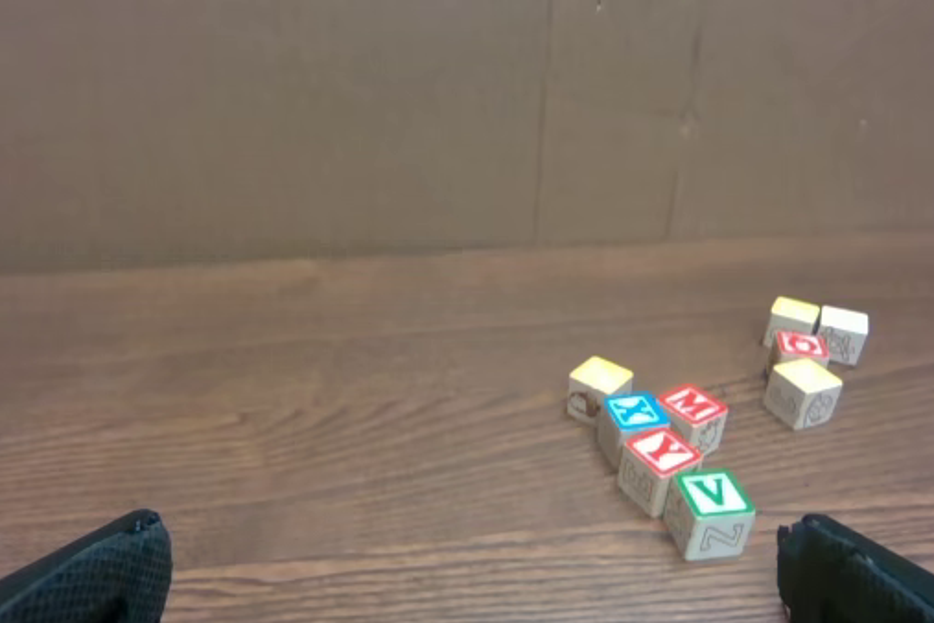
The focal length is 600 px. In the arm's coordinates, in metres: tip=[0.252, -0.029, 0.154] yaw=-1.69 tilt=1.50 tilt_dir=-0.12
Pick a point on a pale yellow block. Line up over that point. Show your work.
Pale yellow block: pixel (599, 382)
Where the gripper would land: below the picture
Error right in the picture ~ 0.078 m
Error up in the picture ~ 0.236 m
Picture right, in the arm's axes = (cos(yaw), sin(yaw)) = (cos(-1.69), sin(-1.69)) = (-0.119, -0.993)
Picture up, in the arm's axes = (-sin(yaw), cos(yaw)) = (0.993, -0.119)
Move = error right * picture right + error up * picture up = 0.078 * (-0.119, -0.993) + 0.236 * (0.993, -0.119) = (0.225, -0.106) m
Target = tip + move = (0.252, -0.029) + (0.225, -0.106) = (0.477, -0.135) m
Length of the move = sqrt(0.225**2 + (-0.106)**2) = 0.249 m
Lined up to begin with (within 0.02 m)? 0.249 >= 0.02, so no
